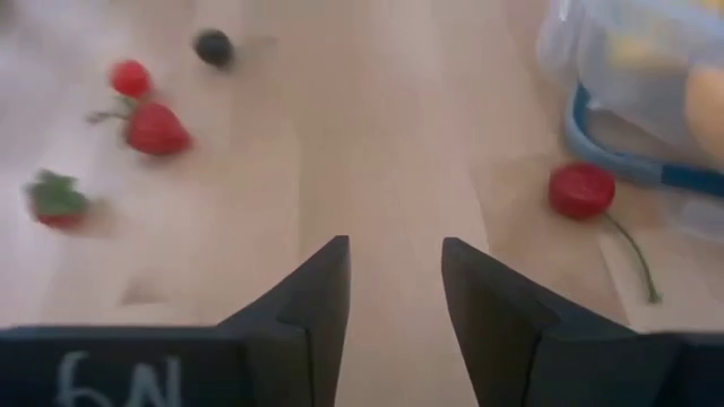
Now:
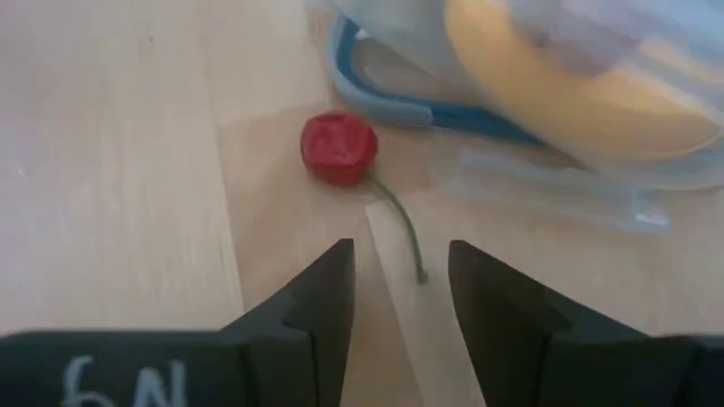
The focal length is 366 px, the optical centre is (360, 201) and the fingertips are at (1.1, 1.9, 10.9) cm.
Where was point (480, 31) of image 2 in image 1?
[719, 103]
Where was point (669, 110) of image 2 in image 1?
out of view
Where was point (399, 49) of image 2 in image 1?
[633, 119]
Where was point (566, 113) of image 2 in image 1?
out of view
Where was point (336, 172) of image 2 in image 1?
[580, 209]
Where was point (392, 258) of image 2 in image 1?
[624, 282]
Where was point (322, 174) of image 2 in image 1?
[567, 210]
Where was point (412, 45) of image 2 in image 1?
[645, 117]
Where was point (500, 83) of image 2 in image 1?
out of view
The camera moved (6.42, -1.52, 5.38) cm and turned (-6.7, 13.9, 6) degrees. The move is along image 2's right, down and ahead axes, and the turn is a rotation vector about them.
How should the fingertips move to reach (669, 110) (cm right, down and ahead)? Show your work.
Match in image 1: out of view, so can't triangulate
Depth by eye ≈ 9.8 cm
Right of the camera = (x - centre x) * depth / focal length = (669 - 360) * 9.8 / 366 = 8.3 cm
Down from the camera = (y - centre y) * depth / focal length = (110 - 201) * 9.8 / 366 = -2.4 cm
From the fingertips = (right, down, depth) - fingertips = (8.3, -2.4, 9.8) - (1.1, 1.9, 10.9) = (7.2, -4.3, -1.1) cm
Between the fingers? no
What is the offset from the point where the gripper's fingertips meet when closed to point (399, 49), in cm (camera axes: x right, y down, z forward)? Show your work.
Match in image 1: (633, 119)
Lens distortion: small
Without the rotation = (633, 119) rotated by (6.7, -13.9, -6) degrees = (510, 65)
Parallax in x = 510 - 399 = 111 px
Pixels from centre = 510 - 360 = 150 px
Depth = (focal length * move right - pixels from centre * move ahead) / parallax = (366 * 6.42 - 150 * 5.38) / 111 = (2349.72 - 807) / 111 = 1542.72 / 111 = 13.9 cm
Right of the camera = (x - centre x) * depth / focal length = (399 - 360) * 13.9 / 366 = 1.5 cm
Down from the camera = (y - centre y) * depth / focal length = (49 - 201) * 13.9 / 366 = -5.8 cm
From the fingertips = (right, down, depth) - fingertips = (1.5, -5.8, 13.9) - (1.1, 1.9, 10.9) = (0.4, -7.7, 3.0) cm
Between the fingers? no
